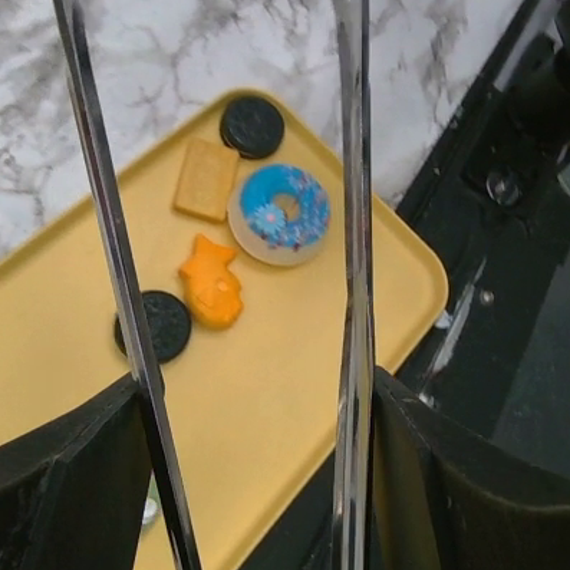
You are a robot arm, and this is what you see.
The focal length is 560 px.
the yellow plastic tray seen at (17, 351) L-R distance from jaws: left by 5.8 inches
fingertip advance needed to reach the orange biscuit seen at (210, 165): 9.4 inches
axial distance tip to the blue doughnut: 8.6 inches
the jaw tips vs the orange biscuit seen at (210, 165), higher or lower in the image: lower
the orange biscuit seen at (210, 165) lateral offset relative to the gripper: left by 1.8 inches
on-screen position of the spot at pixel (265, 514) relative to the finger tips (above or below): below
